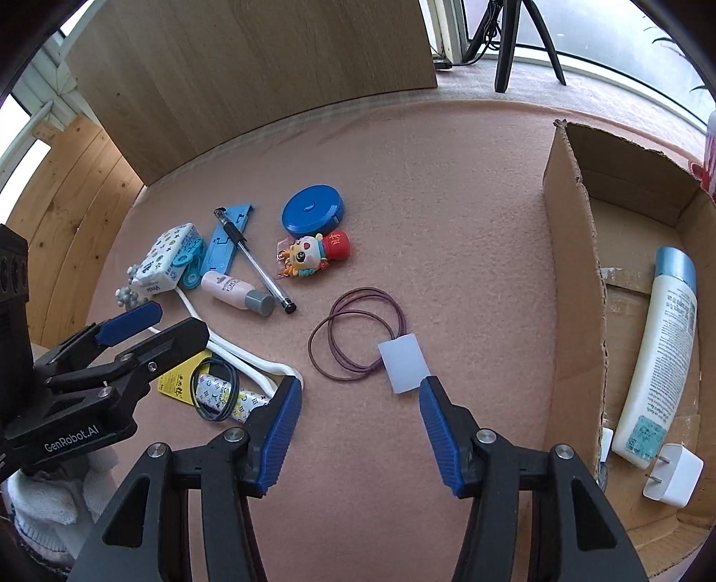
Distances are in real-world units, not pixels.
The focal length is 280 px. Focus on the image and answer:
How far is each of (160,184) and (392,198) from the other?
1.468 feet

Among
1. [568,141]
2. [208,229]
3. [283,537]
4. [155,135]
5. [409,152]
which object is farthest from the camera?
[155,135]

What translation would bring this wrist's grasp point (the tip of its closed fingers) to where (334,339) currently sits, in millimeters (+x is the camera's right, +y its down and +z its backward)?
(-16, -19, -41)

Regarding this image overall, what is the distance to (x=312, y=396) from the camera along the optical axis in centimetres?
16.2

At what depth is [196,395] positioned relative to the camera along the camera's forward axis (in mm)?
181

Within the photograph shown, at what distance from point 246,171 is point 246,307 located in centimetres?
18.6

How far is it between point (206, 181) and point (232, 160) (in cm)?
4.5

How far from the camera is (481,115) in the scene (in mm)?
206

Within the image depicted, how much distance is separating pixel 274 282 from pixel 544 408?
7.63 inches

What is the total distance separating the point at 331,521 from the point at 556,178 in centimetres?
25.2

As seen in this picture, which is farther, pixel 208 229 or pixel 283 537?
pixel 208 229

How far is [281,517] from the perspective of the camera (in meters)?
0.138

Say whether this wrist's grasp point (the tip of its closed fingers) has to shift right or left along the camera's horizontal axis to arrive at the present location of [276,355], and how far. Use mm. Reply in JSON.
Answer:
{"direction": "left", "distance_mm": 56}

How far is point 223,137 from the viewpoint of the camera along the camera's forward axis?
1.062ft

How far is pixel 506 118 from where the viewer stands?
19.8 centimetres

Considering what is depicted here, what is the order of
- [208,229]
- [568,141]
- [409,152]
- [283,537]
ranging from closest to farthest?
[568,141], [283,537], [409,152], [208,229]

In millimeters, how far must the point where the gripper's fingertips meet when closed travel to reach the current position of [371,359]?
32

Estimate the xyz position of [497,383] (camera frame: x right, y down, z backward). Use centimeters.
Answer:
(7.6, 4.0, -13.5)

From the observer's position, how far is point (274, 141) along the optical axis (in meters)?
0.281

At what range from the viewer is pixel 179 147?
0.329m

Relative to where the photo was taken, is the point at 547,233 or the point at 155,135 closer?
the point at 547,233

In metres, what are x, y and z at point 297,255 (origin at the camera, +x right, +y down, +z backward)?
(-0.041, -0.037, -0.179)

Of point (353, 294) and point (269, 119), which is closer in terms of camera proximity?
point (353, 294)

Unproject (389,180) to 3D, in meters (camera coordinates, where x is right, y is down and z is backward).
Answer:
(0.024, -0.104, -0.203)

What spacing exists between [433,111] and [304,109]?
0.178m

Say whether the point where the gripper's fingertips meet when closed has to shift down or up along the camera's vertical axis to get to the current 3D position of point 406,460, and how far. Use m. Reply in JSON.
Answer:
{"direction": "down", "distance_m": 0.046}

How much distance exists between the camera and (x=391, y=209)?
0.192 m
